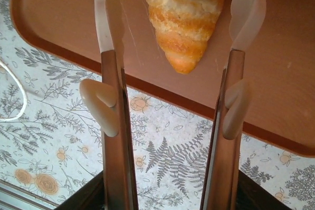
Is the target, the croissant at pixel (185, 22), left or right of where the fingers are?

Right.

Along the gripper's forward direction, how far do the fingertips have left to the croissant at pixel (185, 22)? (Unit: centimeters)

About 10.9 cm.

